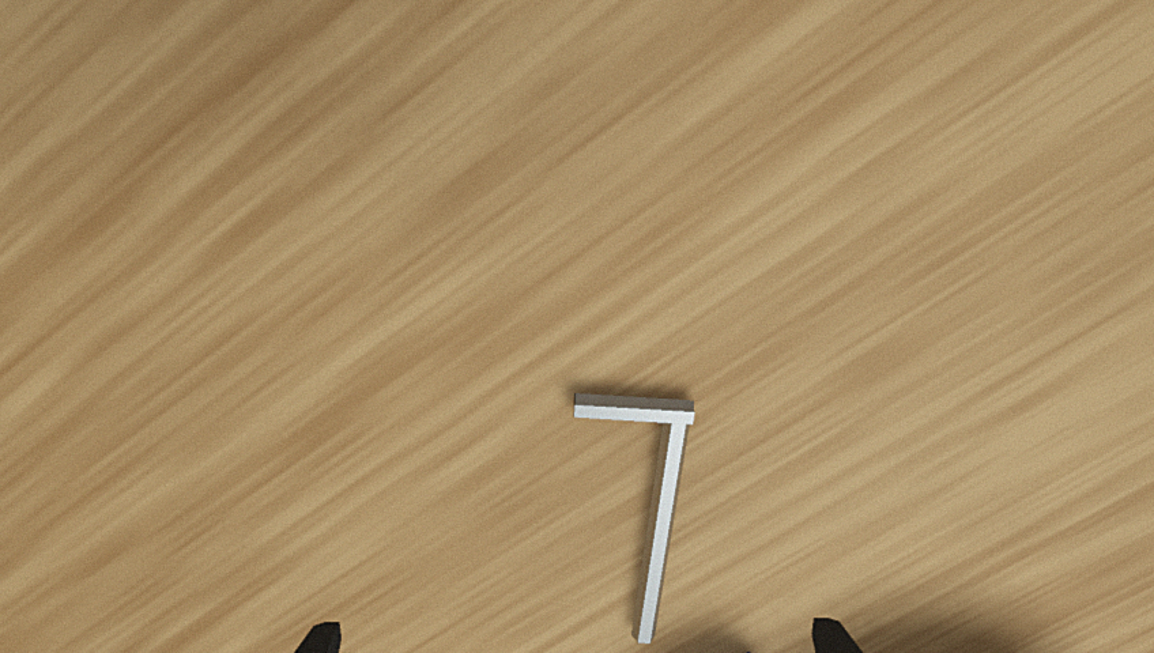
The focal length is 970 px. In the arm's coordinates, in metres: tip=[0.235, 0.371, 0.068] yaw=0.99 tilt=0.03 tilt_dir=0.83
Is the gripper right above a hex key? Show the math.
Hex key: pixel (663, 489)
Spot straight below the gripper: (564, 359)
Offset right in the image ≈ 0.027 m
Offset up in the image ≈ -0.037 m
Image right, in the arm's axes = (cos(yaw), sin(yaw)) = (cos(0.99), sin(0.99)) = (0.549, 0.836)
Image up, in the arm's axes = (-sin(yaw), cos(yaw)) = (-0.836, 0.549)
Move = offset right × image right + offset up × image up = 0.027 × (0.549, 0.836) + (-0.037) × (-0.836, 0.549) = (0.046, 0.002) m
Goal = tip + move = (0.235, 0.371) + (0.046, 0.002) = (0.281, 0.373) m
Distance to move = √(0.046² + 0.002²) = 0.046 m
Lined up (within 0.02 m)? 0.046 ≥ 0.02, so no
